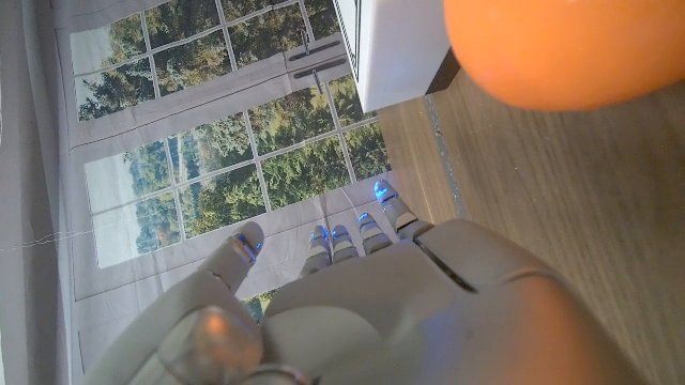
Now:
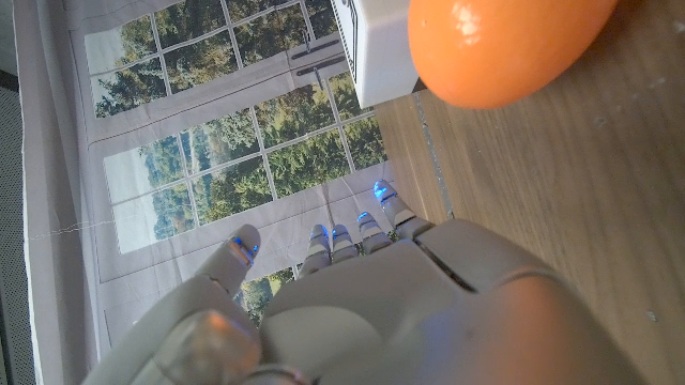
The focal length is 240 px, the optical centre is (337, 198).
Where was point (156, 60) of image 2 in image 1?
[145, 60]
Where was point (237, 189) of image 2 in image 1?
[227, 200]
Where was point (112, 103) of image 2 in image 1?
[97, 105]
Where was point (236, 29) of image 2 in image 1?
[230, 29]
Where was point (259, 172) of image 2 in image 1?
[252, 181]
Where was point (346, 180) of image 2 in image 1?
[346, 191]
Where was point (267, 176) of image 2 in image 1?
[260, 186]
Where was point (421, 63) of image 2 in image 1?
[465, 36]
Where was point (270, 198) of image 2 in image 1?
[263, 209]
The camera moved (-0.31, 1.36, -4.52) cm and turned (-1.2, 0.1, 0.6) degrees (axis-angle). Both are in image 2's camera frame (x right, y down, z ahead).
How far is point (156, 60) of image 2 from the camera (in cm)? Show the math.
In image 1: (145, 60)
Lens distortion: small, but non-square pixels can throw off triangulation
Estimated depth: about 62.2 cm
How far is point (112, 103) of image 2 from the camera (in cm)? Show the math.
In image 1: (97, 105)
Lens distortion: small, but non-square pixels can throw off triangulation
Estimated depth: about 61.3 cm
